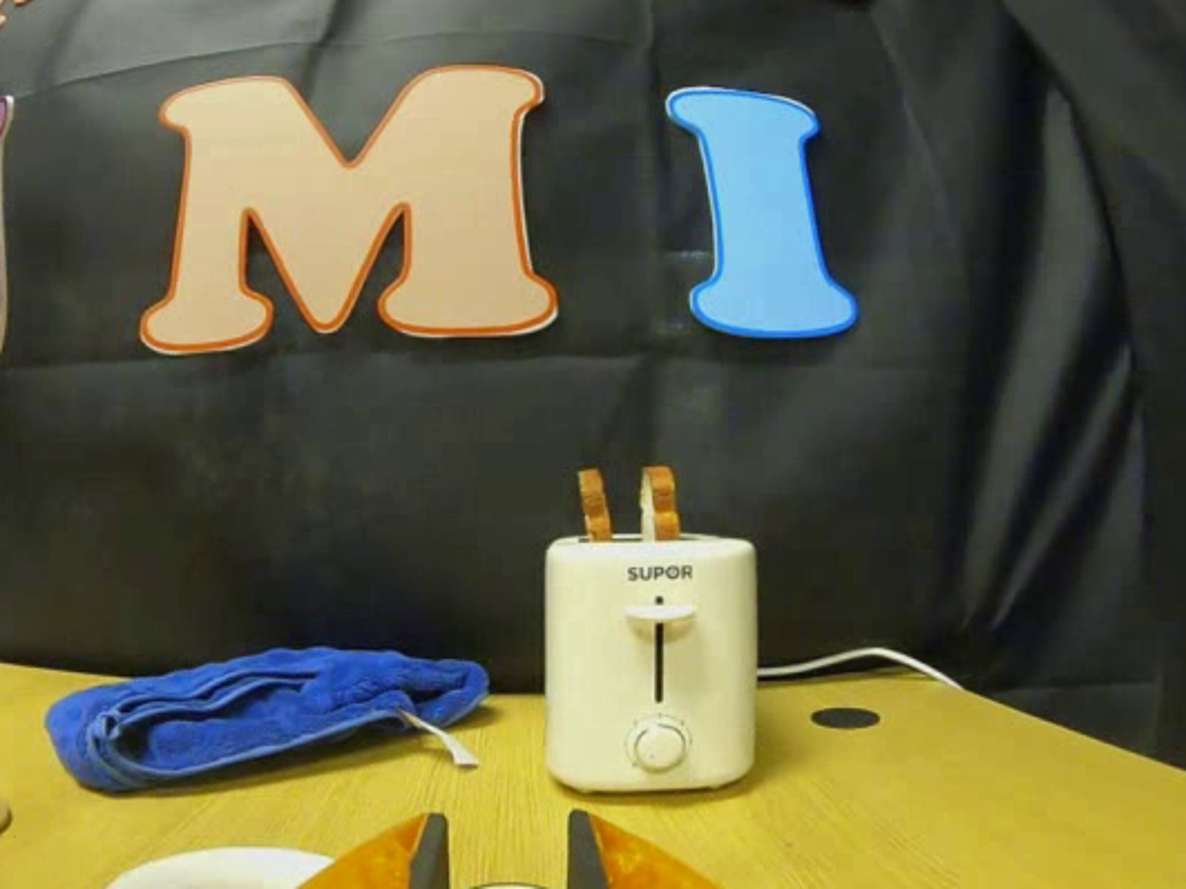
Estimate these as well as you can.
With an aperture of 30 cm, is the gripper too narrow for the white toaster? Write 1 for yes and 0 for no.
0

Which way across the photo must the blue cloth at (x=150, y=733) be dragged so that it reaches the white toaster? Answer right or left.
right

To get the blue cloth at (x=150, y=733) onto the white toaster, is the required image direction down or up?
up

